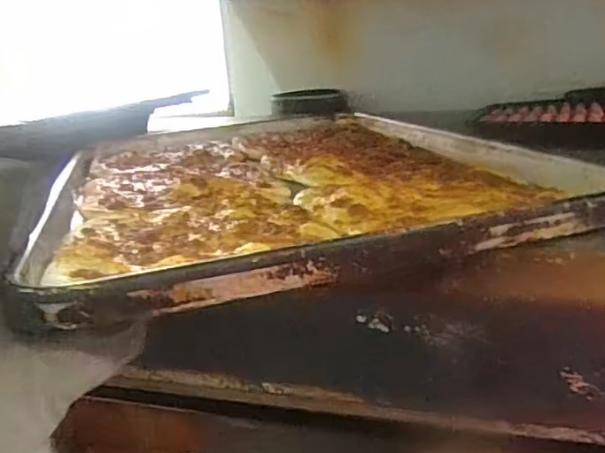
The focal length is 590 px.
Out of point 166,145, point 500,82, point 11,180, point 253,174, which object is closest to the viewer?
point 11,180

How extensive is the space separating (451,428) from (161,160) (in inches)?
17.80

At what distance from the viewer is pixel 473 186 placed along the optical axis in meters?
0.463

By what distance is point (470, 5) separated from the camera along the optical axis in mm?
1218

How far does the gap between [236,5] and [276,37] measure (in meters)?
0.106

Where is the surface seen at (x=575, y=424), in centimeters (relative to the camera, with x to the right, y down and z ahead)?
(18.6, 13.5, 39.3)

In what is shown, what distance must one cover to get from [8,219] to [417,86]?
114.1 centimetres

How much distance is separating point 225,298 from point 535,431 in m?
0.242

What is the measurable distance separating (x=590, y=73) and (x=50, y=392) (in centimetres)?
119.8

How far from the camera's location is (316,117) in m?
0.923

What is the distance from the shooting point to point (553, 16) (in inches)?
45.74

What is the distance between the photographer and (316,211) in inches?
16.97

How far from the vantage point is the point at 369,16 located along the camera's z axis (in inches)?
50.02

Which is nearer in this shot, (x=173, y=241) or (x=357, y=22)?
(x=173, y=241)

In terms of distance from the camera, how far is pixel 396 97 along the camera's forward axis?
1351mm

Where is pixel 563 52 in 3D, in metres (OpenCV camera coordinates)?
(0.537, -0.358, 1.187)

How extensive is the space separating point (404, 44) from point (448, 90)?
0.145 meters

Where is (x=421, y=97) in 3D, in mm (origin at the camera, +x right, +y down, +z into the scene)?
(274, -297, 1344)

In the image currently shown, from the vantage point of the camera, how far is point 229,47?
52.37 inches

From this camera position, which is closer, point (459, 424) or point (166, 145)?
point (459, 424)

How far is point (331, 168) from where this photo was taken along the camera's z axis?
53.3 cm

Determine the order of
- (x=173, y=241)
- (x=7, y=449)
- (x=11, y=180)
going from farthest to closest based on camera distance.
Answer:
(x=173, y=241) → (x=11, y=180) → (x=7, y=449)

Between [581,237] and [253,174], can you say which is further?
[253,174]
